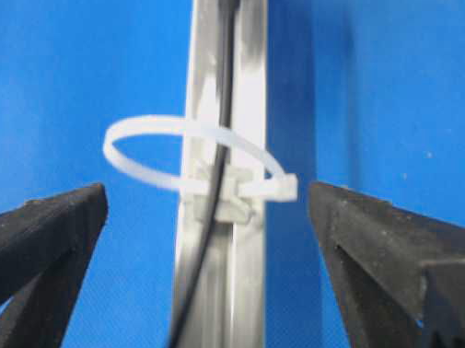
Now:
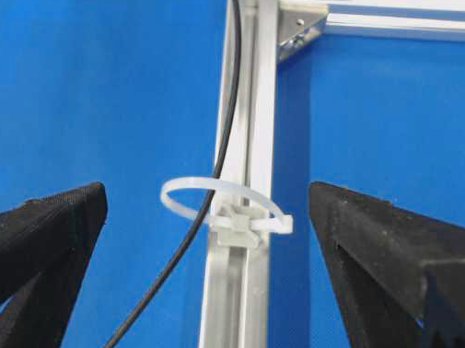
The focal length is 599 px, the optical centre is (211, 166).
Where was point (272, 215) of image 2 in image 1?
[267, 174]
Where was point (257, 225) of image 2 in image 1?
[247, 190]
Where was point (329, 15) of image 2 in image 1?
out of view
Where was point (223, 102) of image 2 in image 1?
[197, 31]
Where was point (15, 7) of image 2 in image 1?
out of view
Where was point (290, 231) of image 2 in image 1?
[293, 197]
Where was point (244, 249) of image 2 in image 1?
[229, 224]
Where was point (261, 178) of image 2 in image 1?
[250, 128]
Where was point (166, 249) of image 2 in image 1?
[126, 227]
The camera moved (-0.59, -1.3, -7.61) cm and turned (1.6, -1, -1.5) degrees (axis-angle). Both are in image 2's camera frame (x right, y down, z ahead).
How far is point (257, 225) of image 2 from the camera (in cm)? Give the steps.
In image 1: (247, 190)
Lens distortion: small
Corrected for the turn = (247, 190) rotated by (-1.6, 1, 1.5) degrees = (257, 208)
Shift in y = 208 - 225 = -17 px
Pixels from centre = 208 - 166 = 42 px
Depth = (focal length * move down - pixels from centre * move ahead) / shift = (599 * (-1.3) - 42 * (-7.61)) / (-17) = (-778.7 - (-319.62)) / (-17) = -459.08 / (-17) = 27.0 cm
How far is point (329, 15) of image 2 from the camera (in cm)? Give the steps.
In image 1: out of view, so can't triangulate
Estimated depth: about 34.7 cm
